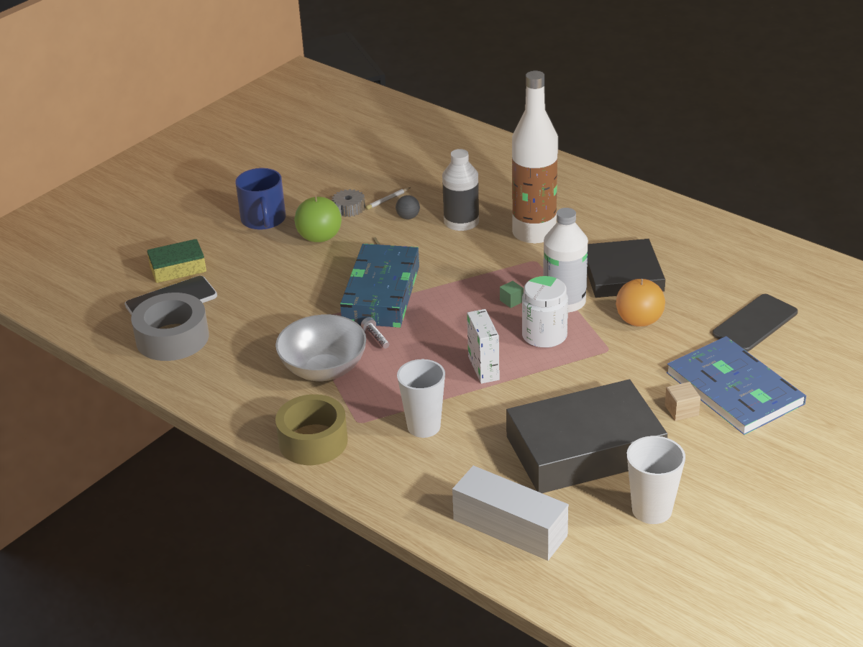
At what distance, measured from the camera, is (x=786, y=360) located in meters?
2.206

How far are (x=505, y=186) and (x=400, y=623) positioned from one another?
0.845 meters

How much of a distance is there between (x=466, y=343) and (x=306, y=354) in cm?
25.0

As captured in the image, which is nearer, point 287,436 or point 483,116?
point 287,436

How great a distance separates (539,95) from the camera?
7.679ft

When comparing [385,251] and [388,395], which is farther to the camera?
[385,251]

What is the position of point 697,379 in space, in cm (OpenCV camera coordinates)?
(39.6, 8.4, 214.9)

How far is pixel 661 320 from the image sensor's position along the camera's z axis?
90.47 inches

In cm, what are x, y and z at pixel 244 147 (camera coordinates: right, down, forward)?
(-36.0, -34.0, 278.5)

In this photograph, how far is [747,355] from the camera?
2190 millimetres

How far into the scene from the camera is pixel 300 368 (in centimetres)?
215.5

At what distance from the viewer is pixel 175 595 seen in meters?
2.811

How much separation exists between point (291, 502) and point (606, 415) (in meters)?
1.132

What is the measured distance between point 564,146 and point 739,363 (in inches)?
79.59

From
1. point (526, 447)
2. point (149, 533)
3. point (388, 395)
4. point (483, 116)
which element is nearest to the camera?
point (526, 447)

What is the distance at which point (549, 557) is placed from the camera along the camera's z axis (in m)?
1.897

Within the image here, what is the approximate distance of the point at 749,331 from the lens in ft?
7.395
